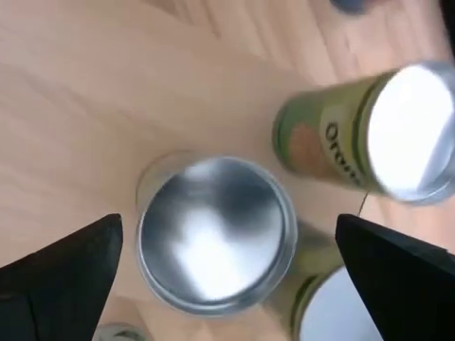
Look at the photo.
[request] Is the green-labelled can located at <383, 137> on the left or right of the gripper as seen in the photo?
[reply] right
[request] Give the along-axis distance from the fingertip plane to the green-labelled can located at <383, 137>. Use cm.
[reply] roughly 4.0 cm
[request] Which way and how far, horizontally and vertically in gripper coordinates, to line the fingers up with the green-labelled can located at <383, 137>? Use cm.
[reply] right by 7.0 cm, up by 2.2 cm
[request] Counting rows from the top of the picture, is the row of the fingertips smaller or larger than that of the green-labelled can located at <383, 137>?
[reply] larger
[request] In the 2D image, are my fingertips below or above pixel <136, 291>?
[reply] above
